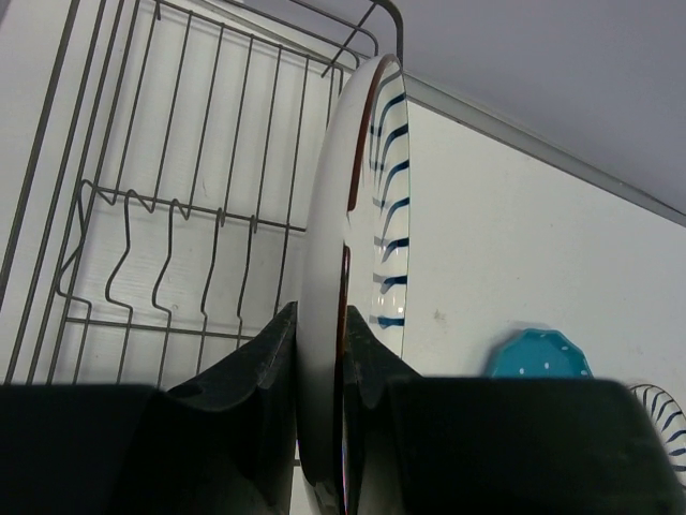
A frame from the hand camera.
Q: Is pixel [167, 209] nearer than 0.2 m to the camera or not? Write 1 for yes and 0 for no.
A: 0
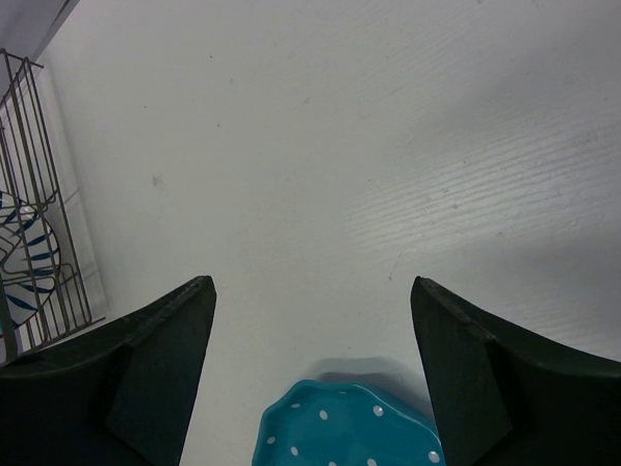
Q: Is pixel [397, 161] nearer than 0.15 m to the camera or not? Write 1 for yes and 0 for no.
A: 0
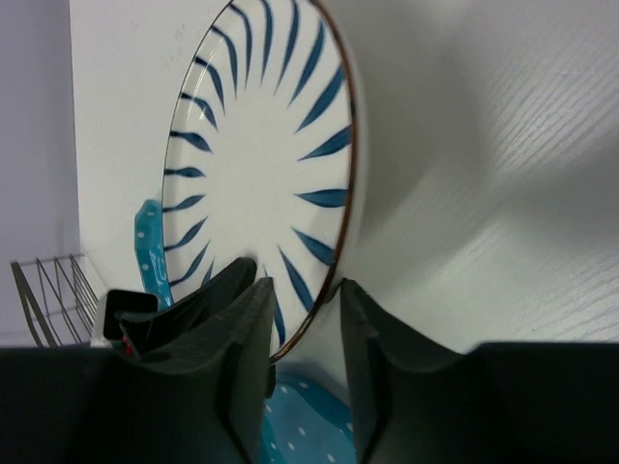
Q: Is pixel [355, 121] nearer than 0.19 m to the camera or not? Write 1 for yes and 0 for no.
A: 1
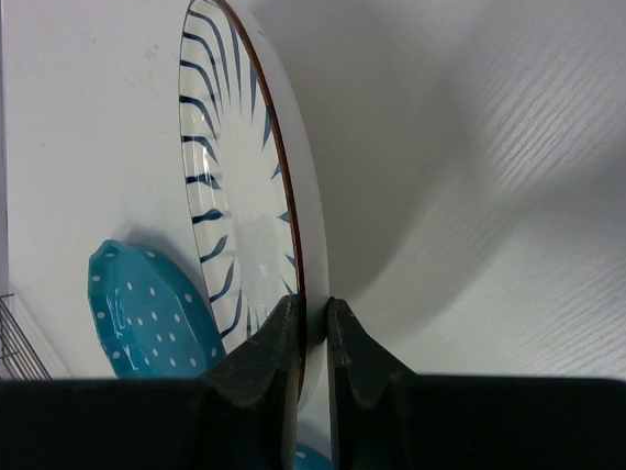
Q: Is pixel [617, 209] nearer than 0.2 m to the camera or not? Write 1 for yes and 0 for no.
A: 1
